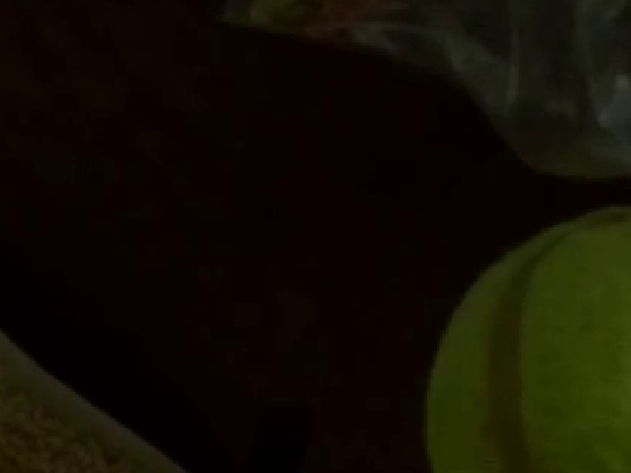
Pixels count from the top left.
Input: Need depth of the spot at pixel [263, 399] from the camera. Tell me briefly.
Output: 19.8 cm from the camera.
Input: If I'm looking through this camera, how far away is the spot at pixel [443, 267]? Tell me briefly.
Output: Around 19.1 cm.
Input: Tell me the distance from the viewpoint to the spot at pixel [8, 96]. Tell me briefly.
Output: Somewhere near 18.6 cm.
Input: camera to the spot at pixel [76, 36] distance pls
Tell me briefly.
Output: Looks like 18.3 cm.
